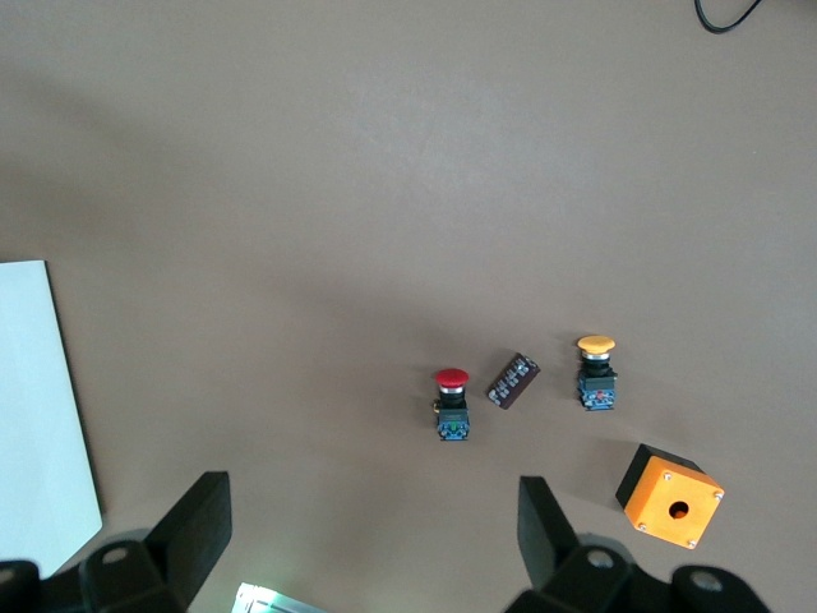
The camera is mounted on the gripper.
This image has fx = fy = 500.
<question>Which vertical edge of the picture, left or right, is nearest to the yellow-capped button at pixel 594,370?</question>
<answer>Right</answer>
<question>Pushing the yellow-capped button at pixel 594,370 from its right side in the image, would it travel toward the edge or the middle of the photo?</question>
<answer>The middle</answer>
